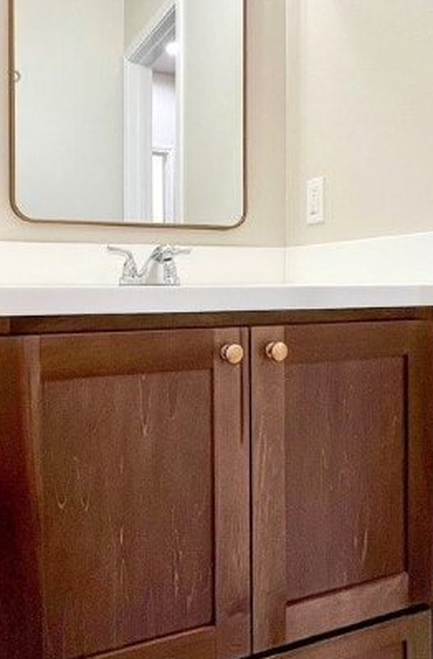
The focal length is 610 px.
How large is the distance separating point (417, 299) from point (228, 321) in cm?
37

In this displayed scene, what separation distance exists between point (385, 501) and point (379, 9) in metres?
1.02

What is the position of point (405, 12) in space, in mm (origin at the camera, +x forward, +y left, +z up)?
(1213, -389, 653)

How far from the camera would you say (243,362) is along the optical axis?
0.95 m

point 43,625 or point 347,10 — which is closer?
point 43,625

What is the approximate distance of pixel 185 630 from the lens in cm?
94

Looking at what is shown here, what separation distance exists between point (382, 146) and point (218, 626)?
3.22 ft

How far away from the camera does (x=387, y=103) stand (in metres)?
1.28

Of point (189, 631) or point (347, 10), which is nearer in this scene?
point (189, 631)

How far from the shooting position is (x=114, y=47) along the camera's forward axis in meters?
1.43

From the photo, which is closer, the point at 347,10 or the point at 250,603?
the point at 250,603

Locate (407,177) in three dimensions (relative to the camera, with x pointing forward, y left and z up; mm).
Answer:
(1239, -394, 316)

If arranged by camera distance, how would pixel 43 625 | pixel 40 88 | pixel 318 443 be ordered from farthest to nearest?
pixel 40 88 > pixel 318 443 > pixel 43 625

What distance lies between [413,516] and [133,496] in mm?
539

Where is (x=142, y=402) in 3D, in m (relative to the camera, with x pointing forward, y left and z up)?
(0.88, 0.10, -0.10)

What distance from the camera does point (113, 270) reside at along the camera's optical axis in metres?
1.47

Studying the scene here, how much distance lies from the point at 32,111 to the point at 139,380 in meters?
0.81

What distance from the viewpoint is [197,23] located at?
1.52 meters

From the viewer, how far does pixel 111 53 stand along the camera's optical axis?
56.4 inches

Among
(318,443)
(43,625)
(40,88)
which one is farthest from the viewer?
(40,88)

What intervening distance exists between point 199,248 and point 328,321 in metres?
0.63

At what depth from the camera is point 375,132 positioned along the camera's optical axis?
132 centimetres

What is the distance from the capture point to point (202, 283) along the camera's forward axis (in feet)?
5.15
